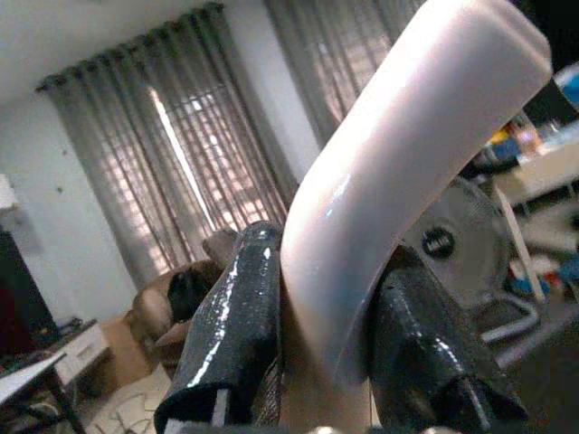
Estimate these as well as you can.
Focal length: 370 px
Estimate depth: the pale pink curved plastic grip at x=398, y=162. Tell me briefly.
The pale pink curved plastic grip at x=398, y=162 is at a depth of 6.3 centimetres.
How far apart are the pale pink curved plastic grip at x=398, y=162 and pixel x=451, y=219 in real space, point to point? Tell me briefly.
Straight-line distance, the pale pink curved plastic grip at x=398, y=162 to pixel x=451, y=219: 102.2 centimetres.
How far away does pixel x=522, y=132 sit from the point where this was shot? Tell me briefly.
Relative to the camera, pixel x=522, y=132 sits at a depth of 120.0 centimetres.
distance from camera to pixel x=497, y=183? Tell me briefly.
Pixel x=497, y=183 is at a depth of 120.0 centimetres.
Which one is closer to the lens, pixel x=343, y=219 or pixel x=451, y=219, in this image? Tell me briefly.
Pixel x=343, y=219 and pixel x=451, y=219 differ in depth, and the closer of them is pixel x=343, y=219.
